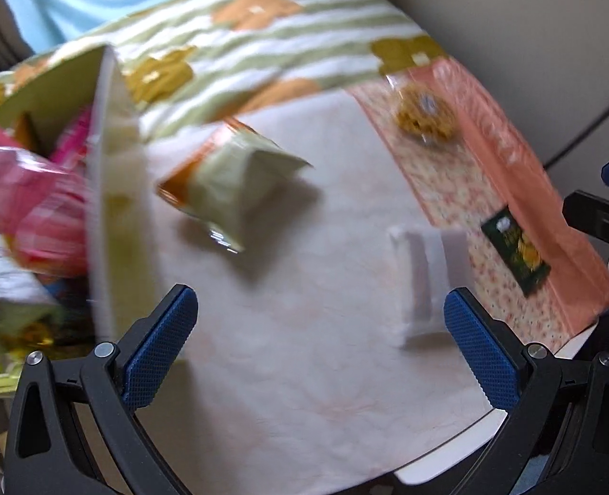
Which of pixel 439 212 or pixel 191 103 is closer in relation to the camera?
pixel 439 212

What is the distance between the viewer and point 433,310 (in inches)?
9.43

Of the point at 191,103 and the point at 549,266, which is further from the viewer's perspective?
the point at 191,103

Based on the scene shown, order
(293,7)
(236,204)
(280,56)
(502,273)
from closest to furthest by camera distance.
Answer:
1. (236,204)
2. (502,273)
3. (280,56)
4. (293,7)

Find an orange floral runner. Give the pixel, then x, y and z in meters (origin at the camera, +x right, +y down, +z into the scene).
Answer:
[488,181], at (0.225, -0.076, 0.302)

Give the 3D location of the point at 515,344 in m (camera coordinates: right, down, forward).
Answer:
(0.063, 0.033, 0.069)

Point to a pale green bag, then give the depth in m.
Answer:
(237, 181), 0.235 m

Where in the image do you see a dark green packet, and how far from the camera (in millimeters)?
[516, 257], 264 millimeters

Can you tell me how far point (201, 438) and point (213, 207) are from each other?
209 mm

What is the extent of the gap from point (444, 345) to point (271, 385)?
6.24 inches

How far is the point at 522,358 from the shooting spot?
0.208 ft

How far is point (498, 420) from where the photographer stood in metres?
0.205

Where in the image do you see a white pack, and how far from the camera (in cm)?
(421, 276), 24.6 cm

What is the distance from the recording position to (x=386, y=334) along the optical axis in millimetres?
246

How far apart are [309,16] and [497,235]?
842 millimetres

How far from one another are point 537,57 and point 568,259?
2.089 ft

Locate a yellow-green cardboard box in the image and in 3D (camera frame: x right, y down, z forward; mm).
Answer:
[120, 200], at (-145, -32, 196)

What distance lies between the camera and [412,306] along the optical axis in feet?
0.808

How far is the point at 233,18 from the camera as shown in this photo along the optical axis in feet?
2.241

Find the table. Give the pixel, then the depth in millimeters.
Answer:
(303, 390), 229 millimeters

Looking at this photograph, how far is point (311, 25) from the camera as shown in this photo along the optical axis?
678 mm

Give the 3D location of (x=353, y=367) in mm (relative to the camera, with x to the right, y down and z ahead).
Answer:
(41, 104, 236)

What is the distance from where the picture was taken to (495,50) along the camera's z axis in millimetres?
581
